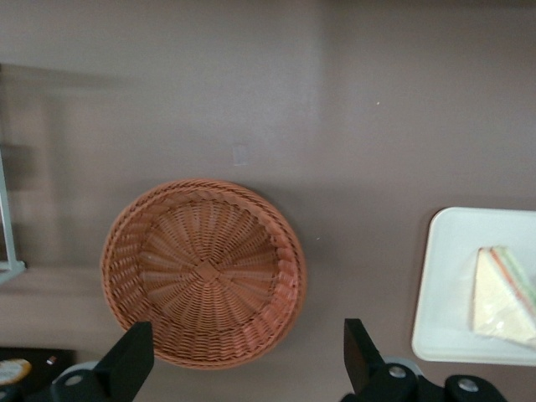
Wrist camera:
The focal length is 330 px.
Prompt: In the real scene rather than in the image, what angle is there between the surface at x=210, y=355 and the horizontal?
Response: 58°

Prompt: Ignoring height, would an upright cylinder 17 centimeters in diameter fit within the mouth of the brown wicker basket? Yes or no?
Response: yes

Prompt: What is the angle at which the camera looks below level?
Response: 80°

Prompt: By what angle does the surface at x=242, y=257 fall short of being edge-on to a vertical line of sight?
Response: 89°

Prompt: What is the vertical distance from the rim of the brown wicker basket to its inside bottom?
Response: 5 centimeters

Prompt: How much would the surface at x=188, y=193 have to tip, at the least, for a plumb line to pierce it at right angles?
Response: 60°

